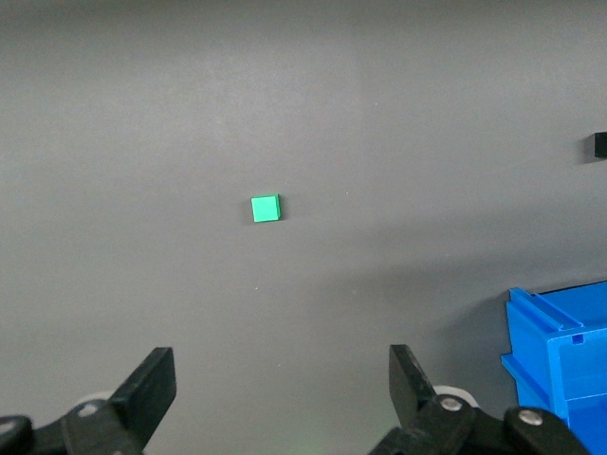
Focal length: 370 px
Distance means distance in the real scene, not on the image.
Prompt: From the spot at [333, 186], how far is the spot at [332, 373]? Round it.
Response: I get 12 inches.

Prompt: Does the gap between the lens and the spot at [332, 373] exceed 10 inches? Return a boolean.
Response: true

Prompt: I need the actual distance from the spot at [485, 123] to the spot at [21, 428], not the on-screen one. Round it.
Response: Somewhere around 23 inches.

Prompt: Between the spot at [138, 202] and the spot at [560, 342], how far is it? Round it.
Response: Around 24 inches.

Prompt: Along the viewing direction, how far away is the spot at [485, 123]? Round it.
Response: Around 21 inches.

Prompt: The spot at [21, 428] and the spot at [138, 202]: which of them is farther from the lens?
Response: The spot at [138, 202] is further.

